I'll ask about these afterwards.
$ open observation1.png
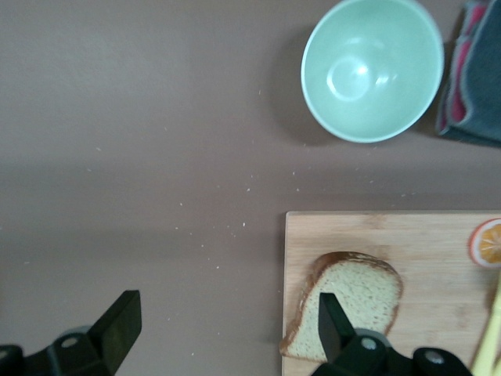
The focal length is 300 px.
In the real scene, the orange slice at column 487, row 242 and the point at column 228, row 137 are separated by thirty-one centimetres, point to point.
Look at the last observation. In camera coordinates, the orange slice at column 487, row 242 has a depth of thirty-three centimetres.
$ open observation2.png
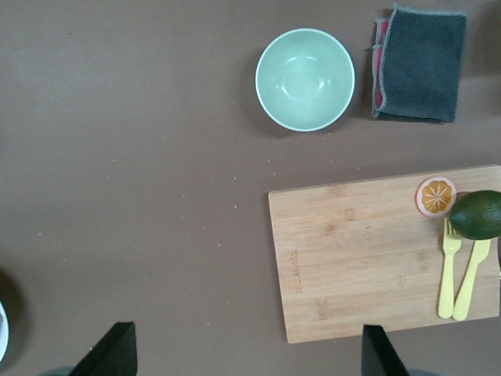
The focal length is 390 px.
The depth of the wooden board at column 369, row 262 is fifty-five centimetres.
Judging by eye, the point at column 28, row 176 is fifty-six centimetres from the camera.
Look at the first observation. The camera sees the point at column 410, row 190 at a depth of thirty-four centimetres.
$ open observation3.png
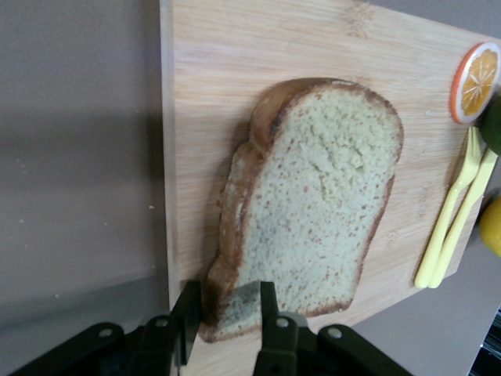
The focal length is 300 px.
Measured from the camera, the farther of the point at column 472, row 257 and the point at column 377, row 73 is the point at column 472, row 257.
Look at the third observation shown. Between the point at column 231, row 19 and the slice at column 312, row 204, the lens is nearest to the point at column 231, row 19.
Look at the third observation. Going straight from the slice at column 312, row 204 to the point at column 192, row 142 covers seven centimetres.
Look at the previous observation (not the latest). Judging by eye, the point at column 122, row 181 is fifty-five centimetres from the camera.
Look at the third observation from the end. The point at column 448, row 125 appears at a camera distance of twenty-nine centimetres.
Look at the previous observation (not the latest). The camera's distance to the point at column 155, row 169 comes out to fifty-five centimetres.
